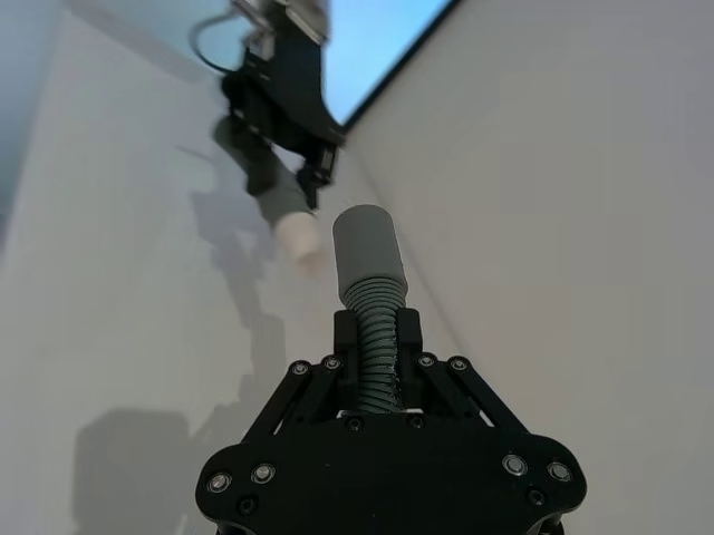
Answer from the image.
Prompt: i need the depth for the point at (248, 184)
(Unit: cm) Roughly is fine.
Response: Looks like 26 cm.

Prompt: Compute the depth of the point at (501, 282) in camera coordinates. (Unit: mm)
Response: About 716 mm.

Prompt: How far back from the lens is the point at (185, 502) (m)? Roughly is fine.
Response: I'd estimate 0.25 m.

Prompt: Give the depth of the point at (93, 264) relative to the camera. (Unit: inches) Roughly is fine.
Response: Depth: 12 in.

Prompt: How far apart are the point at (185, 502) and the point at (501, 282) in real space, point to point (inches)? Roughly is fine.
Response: About 23 in apart.

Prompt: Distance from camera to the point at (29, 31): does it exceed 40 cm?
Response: Yes.

